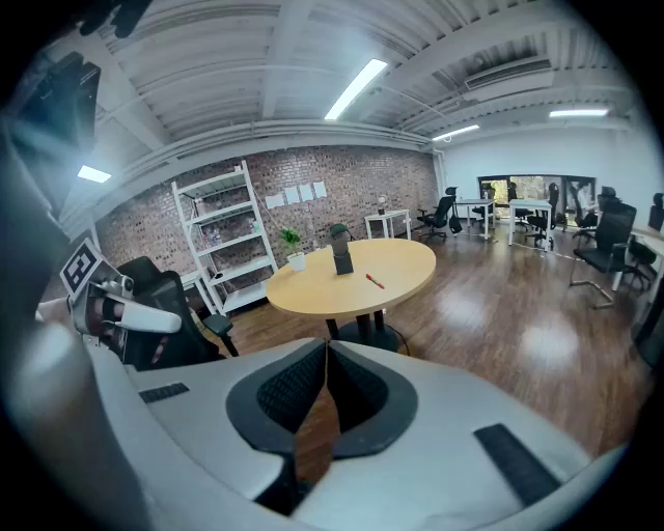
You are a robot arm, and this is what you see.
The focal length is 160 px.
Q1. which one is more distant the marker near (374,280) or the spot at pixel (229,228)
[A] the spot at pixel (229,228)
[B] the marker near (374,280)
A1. A

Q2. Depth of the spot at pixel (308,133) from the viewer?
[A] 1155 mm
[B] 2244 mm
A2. B

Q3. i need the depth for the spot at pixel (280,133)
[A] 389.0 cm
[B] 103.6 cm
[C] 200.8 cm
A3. C

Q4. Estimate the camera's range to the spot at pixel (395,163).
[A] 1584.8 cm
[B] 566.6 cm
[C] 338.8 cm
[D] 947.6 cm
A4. C

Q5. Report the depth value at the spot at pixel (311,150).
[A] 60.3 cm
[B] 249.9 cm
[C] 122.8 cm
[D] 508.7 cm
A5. B

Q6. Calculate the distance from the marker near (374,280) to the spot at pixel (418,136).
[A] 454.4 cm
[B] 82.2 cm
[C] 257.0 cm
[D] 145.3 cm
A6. A

